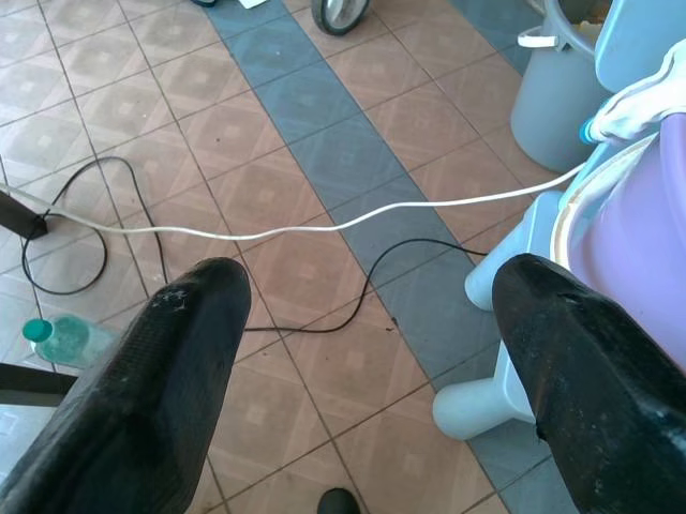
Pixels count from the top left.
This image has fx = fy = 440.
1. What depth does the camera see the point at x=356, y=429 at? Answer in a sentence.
The camera is separated from the point at x=356, y=429 by 75.1 cm.
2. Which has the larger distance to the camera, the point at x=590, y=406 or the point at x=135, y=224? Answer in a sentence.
When the point at x=590, y=406 and the point at x=135, y=224 are compared by camera distance, the farther is the point at x=135, y=224.
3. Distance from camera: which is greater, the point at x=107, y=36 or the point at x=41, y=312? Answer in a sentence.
As for the point at x=107, y=36 and the point at x=41, y=312, the farther away is the point at x=107, y=36.
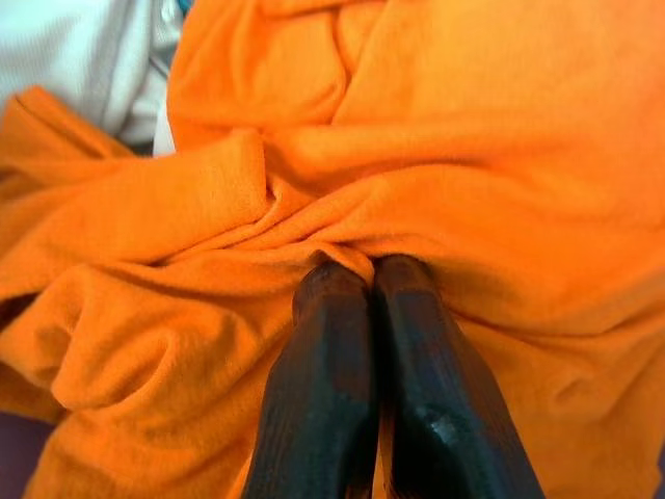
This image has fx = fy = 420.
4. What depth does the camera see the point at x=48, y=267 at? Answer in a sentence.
The camera is separated from the point at x=48, y=267 by 10.1 cm.
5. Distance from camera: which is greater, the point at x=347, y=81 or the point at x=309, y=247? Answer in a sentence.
As for the point at x=347, y=81 and the point at x=309, y=247, the farther away is the point at x=347, y=81.
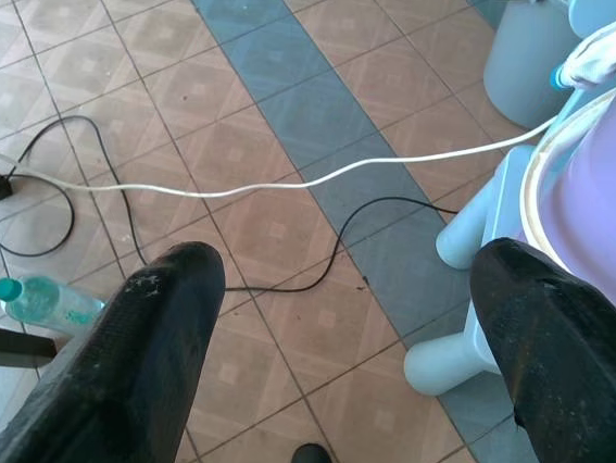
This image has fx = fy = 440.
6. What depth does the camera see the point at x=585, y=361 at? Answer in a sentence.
The camera is separated from the point at x=585, y=361 by 5.9 cm.
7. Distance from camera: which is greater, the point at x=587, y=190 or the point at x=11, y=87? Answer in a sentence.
As for the point at x=587, y=190 and the point at x=11, y=87, the farther away is the point at x=11, y=87.
